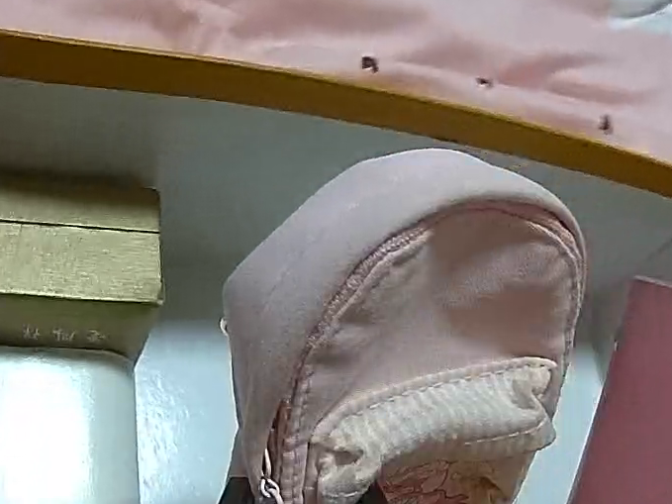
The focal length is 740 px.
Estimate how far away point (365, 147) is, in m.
0.237
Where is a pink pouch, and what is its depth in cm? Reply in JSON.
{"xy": [403, 326], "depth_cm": 13.2}
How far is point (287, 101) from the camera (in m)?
0.213
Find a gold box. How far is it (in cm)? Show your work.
Location: (67, 268)
Opposite edges: (61, 347), (79, 181)
Size in pixels = √((79 − 61)² + (347 − 181)²) = 167 px
Actual size ≈ 5.3 cm
Depth = focal length × actual size / size in pixels = 740 × 5.3 / 167 = 23.5 cm
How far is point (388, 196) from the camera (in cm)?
12.2
